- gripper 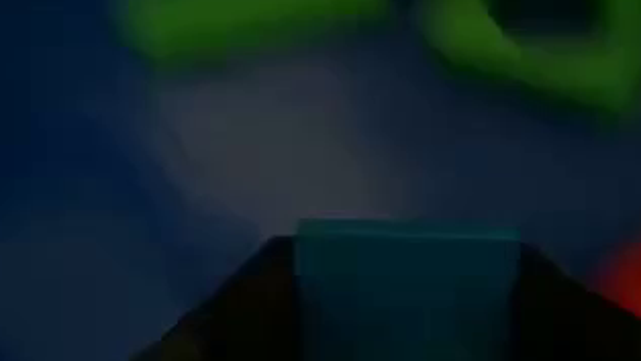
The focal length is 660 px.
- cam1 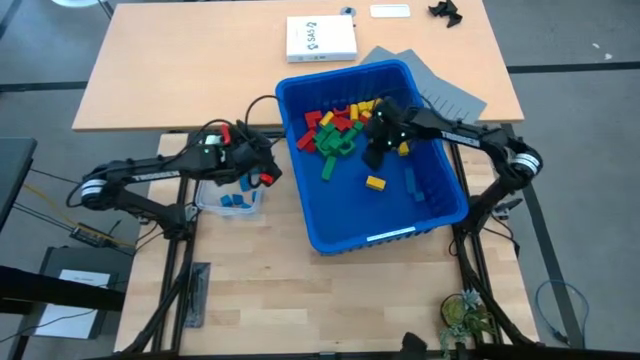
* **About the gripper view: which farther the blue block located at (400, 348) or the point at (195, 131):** point at (195, 131)
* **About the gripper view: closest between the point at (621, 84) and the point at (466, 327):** point at (466, 327)
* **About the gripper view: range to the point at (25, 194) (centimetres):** 24.5
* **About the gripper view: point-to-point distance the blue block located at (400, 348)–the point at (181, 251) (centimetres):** 15.1
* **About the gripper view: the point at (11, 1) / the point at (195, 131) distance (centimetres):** 9.6
